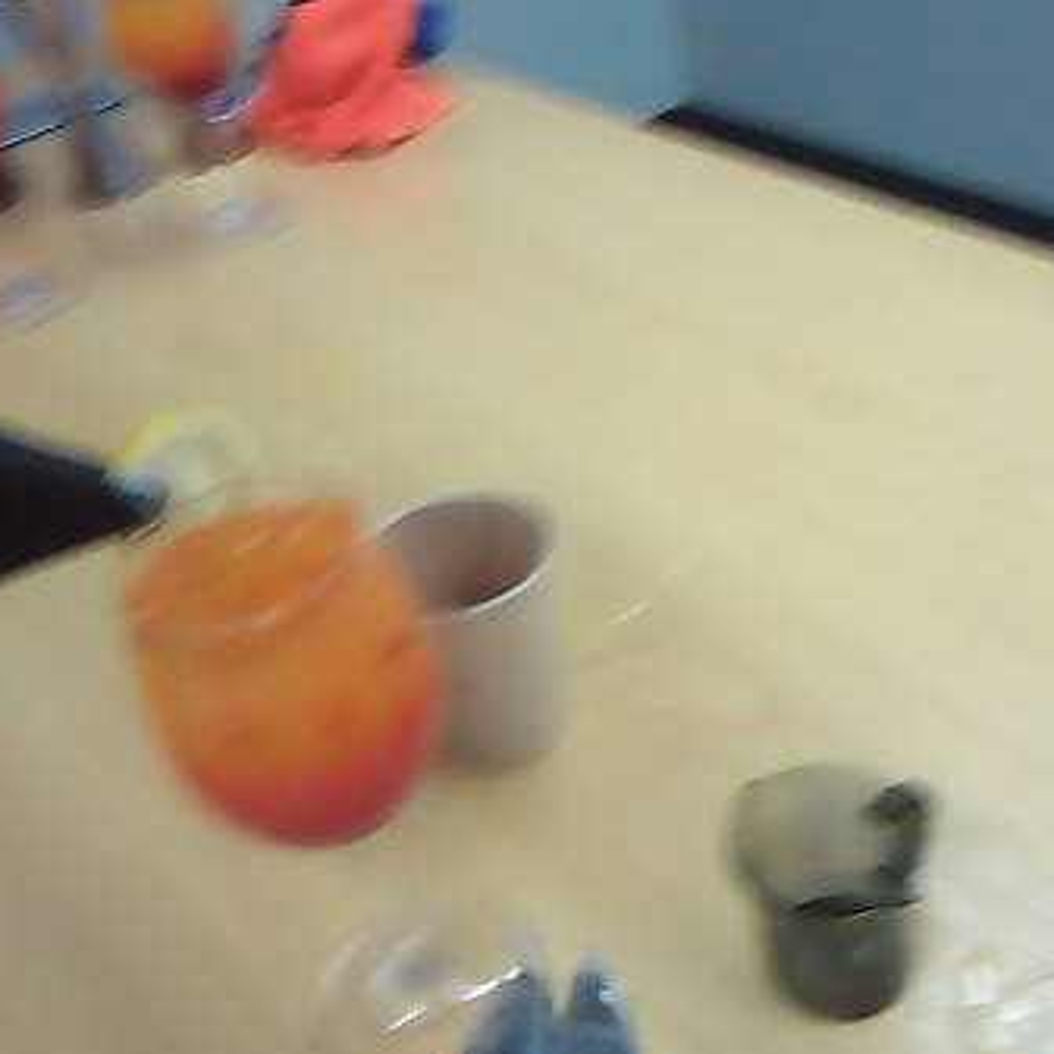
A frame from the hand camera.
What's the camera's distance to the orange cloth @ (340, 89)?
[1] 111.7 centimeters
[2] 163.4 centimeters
1
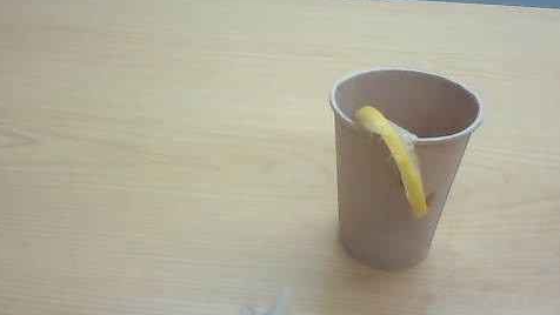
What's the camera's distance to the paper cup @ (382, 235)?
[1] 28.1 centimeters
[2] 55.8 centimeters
1
